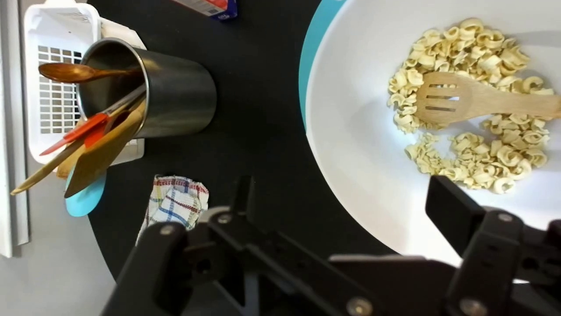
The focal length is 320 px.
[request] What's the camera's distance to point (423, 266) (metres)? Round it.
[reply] Its depth is about 0.09 metres.
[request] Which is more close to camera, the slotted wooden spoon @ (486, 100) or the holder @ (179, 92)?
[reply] The slotted wooden spoon.
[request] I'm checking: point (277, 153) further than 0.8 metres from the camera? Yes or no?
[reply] no
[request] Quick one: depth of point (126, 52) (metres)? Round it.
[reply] Depth: 0.48 metres.
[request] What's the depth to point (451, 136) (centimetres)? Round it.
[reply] 41 centimetres.
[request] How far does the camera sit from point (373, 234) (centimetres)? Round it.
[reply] Maybe 30 centimetres.
